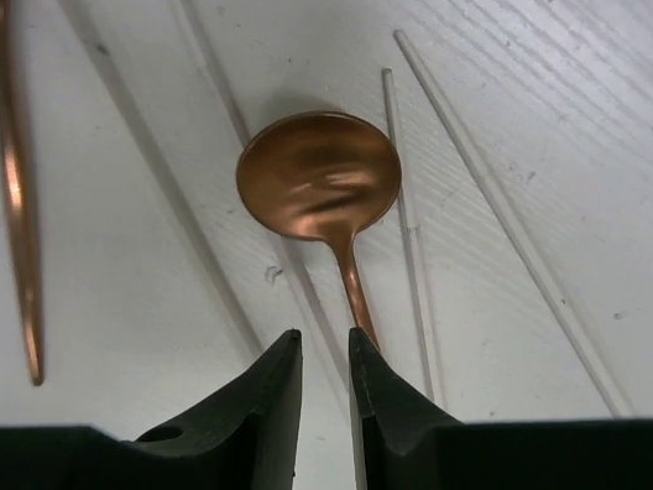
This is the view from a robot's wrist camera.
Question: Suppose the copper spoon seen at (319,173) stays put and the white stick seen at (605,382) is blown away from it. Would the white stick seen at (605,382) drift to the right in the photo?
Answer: Yes.

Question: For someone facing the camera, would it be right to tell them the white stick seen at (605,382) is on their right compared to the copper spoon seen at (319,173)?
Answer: No.

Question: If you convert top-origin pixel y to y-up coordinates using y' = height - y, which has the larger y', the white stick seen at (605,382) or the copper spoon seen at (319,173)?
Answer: The copper spoon.

